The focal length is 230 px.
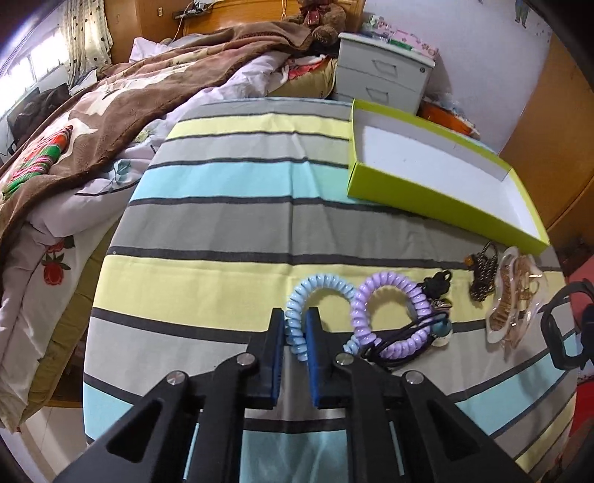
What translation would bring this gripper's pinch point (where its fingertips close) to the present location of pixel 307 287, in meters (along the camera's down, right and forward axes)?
(-0.016, 0.008, 0.003)

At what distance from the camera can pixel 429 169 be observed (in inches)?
8.43

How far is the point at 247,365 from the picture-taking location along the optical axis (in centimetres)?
7.4

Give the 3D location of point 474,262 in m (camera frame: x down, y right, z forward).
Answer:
(0.006, 0.157, 0.153)

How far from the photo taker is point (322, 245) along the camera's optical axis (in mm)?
157

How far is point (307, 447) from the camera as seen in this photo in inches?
3.68

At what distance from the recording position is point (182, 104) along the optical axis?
1.230ft

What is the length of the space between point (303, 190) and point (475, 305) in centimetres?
17.5

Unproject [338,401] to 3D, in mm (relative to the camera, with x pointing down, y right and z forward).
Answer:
(50, 15, 66)

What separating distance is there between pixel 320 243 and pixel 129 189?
0.362 metres

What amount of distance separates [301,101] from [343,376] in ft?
1.100

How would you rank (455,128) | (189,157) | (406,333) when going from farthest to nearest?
1. (455,128)
2. (189,157)
3. (406,333)

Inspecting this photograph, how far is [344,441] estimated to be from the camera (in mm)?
96

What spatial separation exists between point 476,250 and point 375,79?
91.6 cm

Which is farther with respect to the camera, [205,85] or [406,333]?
[205,85]

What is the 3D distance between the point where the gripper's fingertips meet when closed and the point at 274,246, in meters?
0.049

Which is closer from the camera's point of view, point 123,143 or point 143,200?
point 143,200

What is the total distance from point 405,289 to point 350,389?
8.5cm

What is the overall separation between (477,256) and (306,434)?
0.631 feet

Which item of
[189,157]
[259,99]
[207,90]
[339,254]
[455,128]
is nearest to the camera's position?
[339,254]

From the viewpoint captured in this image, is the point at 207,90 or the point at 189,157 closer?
the point at 189,157

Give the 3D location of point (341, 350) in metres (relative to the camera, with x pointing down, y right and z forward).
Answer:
(0.039, 0.020, 0.087)

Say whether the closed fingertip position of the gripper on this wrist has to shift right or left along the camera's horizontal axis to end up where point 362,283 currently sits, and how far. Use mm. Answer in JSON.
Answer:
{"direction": "right", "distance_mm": 41}

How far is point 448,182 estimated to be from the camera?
20.8 centimetres

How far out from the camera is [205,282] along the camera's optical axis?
139 mm

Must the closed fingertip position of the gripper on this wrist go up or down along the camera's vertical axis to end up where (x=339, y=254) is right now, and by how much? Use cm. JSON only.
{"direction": "up", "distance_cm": 3.5}

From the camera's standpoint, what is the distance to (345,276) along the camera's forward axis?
0.146m
